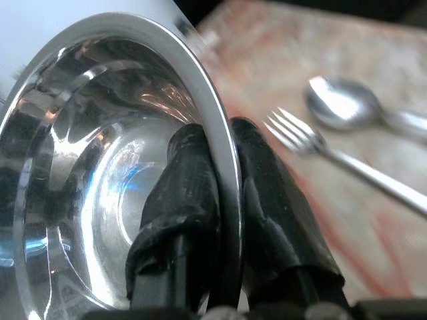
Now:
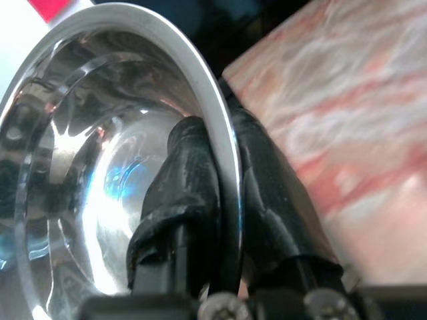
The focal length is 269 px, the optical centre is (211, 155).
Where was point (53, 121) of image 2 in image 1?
moved
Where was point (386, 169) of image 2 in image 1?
out of view
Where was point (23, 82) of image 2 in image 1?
moved
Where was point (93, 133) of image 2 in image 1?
moved
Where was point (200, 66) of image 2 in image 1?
moved
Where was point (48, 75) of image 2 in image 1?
moved
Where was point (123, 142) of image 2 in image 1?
moved
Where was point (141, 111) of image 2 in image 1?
moved
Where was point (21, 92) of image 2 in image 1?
moved
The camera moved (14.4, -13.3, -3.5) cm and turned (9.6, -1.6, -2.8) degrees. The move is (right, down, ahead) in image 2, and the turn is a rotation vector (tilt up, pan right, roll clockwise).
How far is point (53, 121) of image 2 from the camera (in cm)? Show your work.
Same point in image 1: it moved, so can't triangulate
Depth by eye ≈ 14.2 cm
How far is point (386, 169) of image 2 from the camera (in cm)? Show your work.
Same point in image 1: out of view, so can't triangulate
Depth by eye ≈ 20.4 cm
